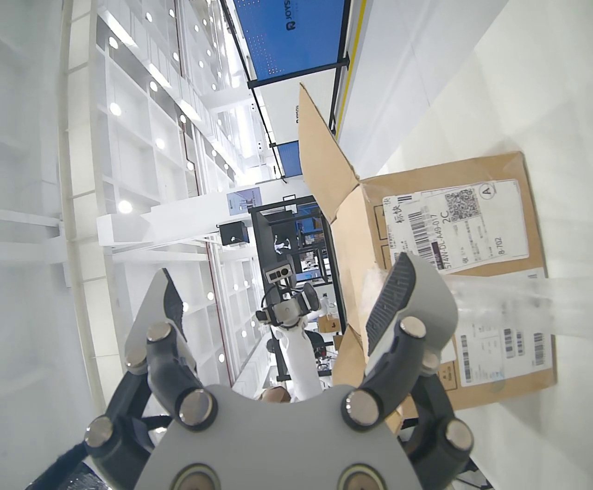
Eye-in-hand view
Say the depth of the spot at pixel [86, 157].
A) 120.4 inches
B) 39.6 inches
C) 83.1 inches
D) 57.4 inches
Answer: A) 120.4 inches
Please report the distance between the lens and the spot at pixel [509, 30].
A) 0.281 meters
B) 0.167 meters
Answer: B) 0.167 meters
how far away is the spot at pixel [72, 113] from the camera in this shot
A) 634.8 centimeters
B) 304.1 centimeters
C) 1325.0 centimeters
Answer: B) 304.1 centimeters
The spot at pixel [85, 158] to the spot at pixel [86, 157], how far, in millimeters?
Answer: 9 millimeters
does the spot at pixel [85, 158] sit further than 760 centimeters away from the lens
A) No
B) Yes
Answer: A) No
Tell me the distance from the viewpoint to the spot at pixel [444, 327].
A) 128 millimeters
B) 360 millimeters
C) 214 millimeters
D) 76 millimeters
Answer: D) 76 millimeters
